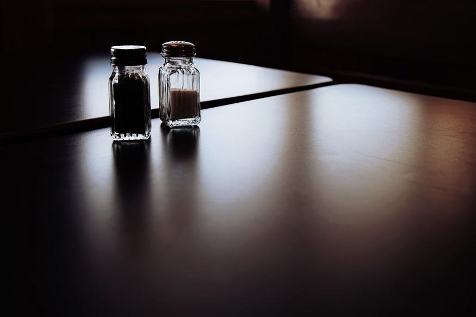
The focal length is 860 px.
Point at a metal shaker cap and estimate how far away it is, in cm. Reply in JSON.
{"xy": [178, 49], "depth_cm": 96.7}
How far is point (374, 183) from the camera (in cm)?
79.8
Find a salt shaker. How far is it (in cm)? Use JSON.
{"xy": [129, 94], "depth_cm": 91.7}
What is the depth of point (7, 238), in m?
0.682
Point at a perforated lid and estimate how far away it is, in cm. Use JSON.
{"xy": [128, 55], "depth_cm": 90.7}
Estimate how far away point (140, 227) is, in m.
0.702
